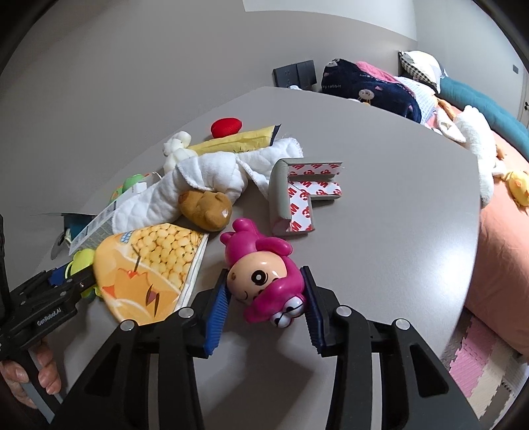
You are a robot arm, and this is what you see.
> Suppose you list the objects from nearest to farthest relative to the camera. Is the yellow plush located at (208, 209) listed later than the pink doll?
Yes.
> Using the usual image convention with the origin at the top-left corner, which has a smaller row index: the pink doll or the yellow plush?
The yellow plush.
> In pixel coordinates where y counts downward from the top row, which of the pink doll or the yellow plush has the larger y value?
The pink doll.
